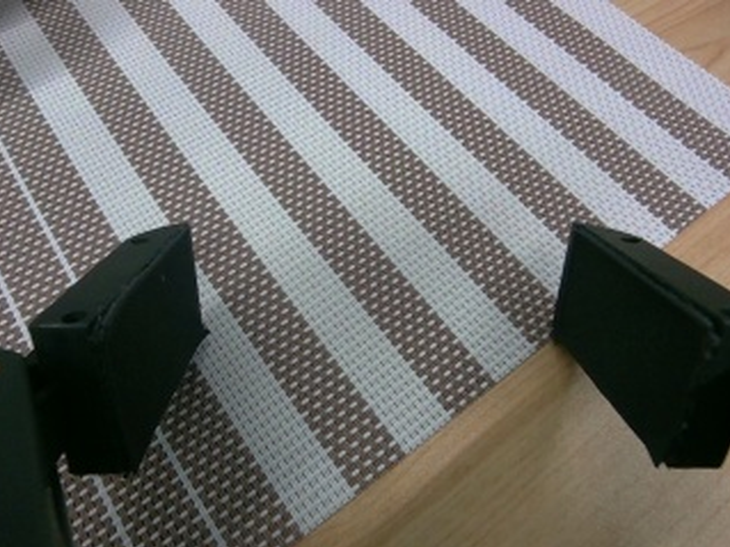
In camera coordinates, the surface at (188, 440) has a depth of 0.091m.
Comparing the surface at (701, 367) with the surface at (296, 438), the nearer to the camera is the surface at (701, 367).
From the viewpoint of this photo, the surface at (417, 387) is 0.098m away.
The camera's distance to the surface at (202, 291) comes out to 0.104m.
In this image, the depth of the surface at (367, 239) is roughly 0.111m.
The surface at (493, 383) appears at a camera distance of 0.099m.
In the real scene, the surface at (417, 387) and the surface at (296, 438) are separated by 0.025m, point to point.
